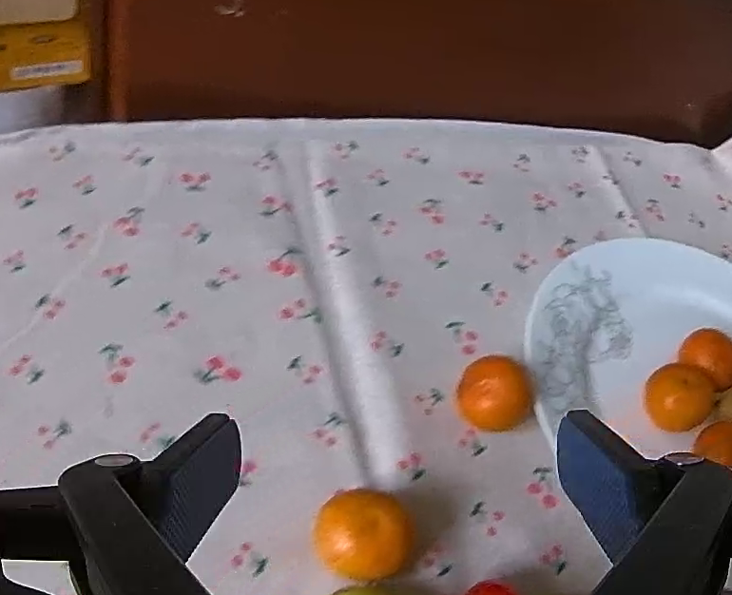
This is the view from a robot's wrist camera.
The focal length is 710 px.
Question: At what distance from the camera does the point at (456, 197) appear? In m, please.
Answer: 0.373

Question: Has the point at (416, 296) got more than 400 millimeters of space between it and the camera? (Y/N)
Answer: N

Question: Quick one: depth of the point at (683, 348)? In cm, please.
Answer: 31.5

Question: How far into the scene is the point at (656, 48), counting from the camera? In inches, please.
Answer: 15.6

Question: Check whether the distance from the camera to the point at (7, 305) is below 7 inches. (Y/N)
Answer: N

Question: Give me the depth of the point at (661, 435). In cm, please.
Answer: 29.6

